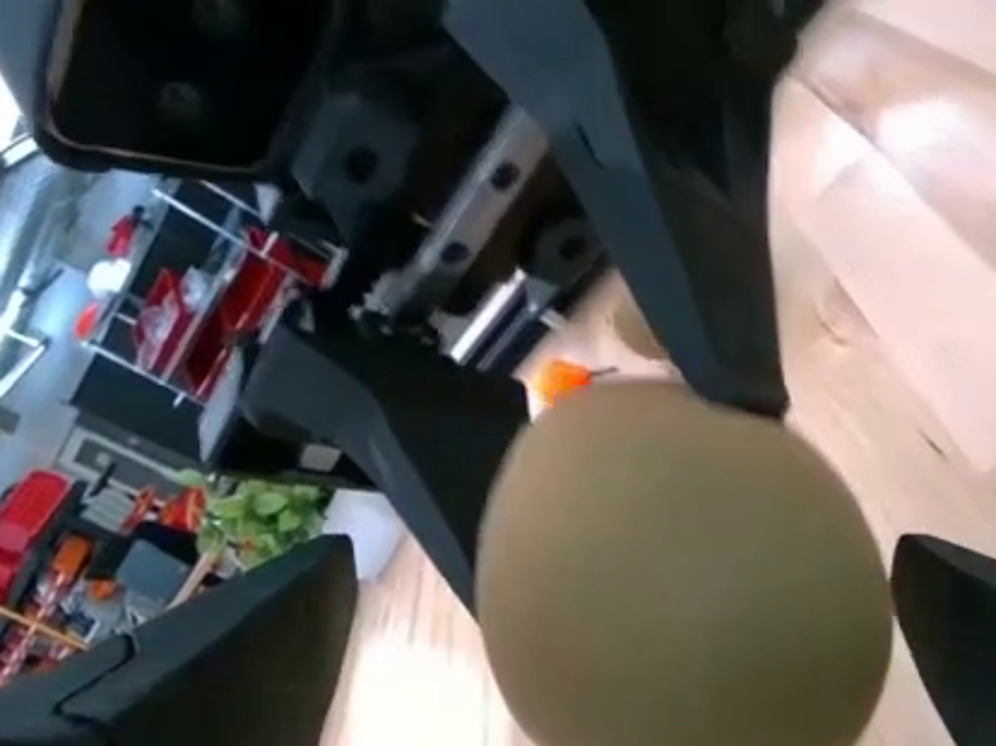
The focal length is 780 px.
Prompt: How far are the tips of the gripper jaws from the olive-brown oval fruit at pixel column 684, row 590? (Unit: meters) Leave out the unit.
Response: 0.031

